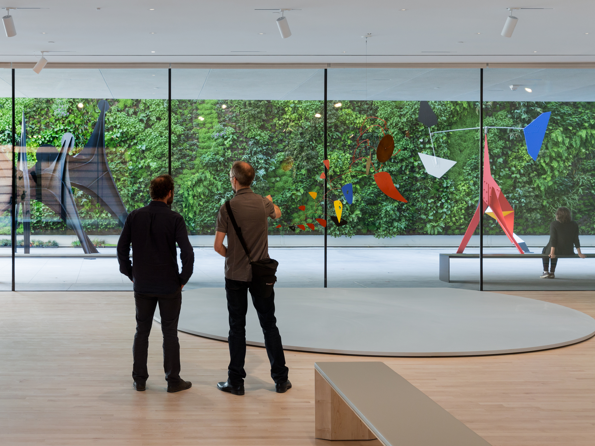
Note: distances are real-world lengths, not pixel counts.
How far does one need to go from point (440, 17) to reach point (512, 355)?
349 centimetres

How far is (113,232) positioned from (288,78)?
3.42 metres

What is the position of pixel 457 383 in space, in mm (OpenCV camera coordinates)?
(1147, 1147, 3944)

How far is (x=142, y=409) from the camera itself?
133 inches

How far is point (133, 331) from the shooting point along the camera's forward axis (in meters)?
5.44

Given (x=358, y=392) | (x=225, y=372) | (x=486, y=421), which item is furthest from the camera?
(x=225, y=372)

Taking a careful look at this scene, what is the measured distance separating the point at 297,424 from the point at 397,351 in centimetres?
157

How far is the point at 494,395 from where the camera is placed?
3.71m

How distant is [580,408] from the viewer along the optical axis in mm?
3507

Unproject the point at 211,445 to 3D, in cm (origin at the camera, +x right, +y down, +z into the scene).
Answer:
(-45, 118, 289)

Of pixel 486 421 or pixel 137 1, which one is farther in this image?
pixel 137 1

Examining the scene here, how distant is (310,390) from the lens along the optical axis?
12.3 ft

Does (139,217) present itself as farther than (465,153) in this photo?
No

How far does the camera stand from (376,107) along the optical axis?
809 centimetres

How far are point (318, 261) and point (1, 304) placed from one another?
4.28m

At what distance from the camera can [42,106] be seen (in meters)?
7.77

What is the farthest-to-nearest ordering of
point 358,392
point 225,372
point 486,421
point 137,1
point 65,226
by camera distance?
point 65,226
point 137,1
point 225,372
point 486,421
point 358,392

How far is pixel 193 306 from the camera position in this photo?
20.9 feet

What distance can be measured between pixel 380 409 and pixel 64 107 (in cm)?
699

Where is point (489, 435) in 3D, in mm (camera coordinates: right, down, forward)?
(1055, 1169, 3035)

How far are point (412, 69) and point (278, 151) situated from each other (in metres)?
2.29

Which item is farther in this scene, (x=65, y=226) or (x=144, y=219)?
(x=65, y=226)

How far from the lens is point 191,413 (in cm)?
333
